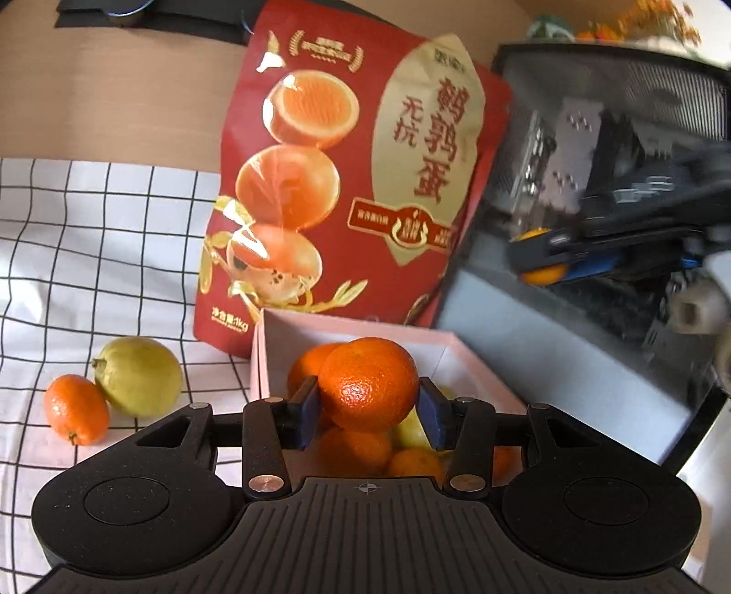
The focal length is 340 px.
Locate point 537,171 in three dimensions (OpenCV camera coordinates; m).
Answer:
(0.191, -0.147, 0.331)

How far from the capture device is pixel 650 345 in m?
0.314

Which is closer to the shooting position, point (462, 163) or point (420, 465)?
point (420, 465)

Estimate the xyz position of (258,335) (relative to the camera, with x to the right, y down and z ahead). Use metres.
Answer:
(-0.082, 0.025, 0.252)

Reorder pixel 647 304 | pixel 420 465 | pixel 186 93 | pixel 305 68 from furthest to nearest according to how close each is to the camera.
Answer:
pixel 647 304
pixel 186 93
pixel 305 68
pixel 420 465

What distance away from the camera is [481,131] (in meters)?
0.311

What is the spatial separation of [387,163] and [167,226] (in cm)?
22.6

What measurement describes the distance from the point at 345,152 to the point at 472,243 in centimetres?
24.3

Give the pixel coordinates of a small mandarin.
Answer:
(76, 409)

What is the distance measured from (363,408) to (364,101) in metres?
0.246

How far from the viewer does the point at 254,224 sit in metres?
0.274

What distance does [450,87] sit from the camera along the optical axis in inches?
10.85

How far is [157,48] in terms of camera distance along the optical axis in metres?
0.215

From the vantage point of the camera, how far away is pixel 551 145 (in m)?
0.304

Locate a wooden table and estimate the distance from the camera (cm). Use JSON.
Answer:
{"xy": [114, 92], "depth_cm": 21.4}

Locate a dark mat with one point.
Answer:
(151, 18)

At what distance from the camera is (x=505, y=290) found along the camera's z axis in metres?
0.361

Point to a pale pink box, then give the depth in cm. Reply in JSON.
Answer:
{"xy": [273, 347], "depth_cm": 28.8}

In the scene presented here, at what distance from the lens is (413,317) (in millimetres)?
352

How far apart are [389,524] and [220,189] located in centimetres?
29.7

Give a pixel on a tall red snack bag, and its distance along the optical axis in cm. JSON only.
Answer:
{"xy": [346, 182], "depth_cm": 27.3}

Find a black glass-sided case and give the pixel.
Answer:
[616,136]

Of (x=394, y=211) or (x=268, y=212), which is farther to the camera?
(x=394, y=211)
